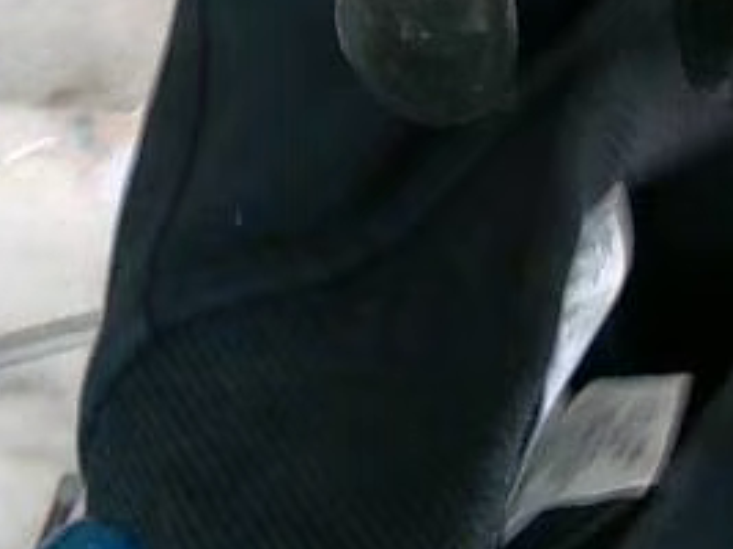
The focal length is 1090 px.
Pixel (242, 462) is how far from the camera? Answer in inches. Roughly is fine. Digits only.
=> 4
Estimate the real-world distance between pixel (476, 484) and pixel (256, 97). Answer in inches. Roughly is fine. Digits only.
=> 2
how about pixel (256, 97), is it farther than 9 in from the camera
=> no
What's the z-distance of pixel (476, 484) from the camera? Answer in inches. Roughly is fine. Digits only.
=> 4
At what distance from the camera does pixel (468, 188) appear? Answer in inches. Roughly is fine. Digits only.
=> 4
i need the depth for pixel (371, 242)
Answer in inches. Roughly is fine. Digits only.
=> 4
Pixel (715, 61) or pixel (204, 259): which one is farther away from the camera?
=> pixel (204, 259)
